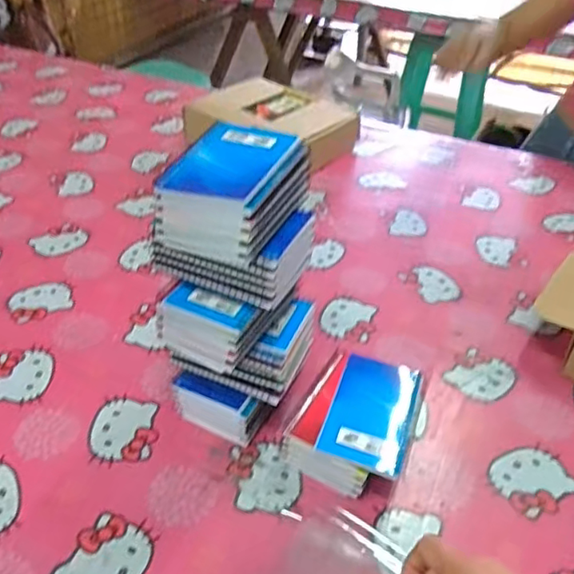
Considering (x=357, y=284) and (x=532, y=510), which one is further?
(x=357, y=284)

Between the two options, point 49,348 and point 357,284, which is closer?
point 49,348

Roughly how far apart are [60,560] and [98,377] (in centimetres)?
21.4

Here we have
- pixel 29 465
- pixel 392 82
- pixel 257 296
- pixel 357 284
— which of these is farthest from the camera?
pixel 392 82

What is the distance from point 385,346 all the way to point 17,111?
3.251ft

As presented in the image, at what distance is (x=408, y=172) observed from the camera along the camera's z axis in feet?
3.578

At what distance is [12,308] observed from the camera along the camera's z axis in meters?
0.770

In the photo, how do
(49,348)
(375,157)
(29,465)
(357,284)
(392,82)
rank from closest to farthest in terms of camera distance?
(29,465), (49,348), (357,284), (375,157), (392,82)

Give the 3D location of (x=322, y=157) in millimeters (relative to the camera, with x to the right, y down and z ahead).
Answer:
(67, -246, 1099)

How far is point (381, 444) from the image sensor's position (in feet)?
1.840

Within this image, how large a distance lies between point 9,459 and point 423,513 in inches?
16.68

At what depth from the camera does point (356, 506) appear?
56.7 centimetres

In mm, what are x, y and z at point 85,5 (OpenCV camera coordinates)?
(-769, -1074, 2212)

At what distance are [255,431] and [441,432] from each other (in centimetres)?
20.3

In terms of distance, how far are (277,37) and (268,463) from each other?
2.246 meters

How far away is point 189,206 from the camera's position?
0.475 meters

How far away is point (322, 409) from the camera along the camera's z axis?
600 millimetres

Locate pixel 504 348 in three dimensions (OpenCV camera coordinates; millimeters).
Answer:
(277, 79, 738)

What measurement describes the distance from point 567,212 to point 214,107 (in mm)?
659

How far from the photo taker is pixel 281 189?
511 millimetres

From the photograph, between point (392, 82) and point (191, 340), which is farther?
point (392, 82)

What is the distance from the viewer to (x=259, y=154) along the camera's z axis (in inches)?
20.26

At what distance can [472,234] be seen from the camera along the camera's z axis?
36.86 inches
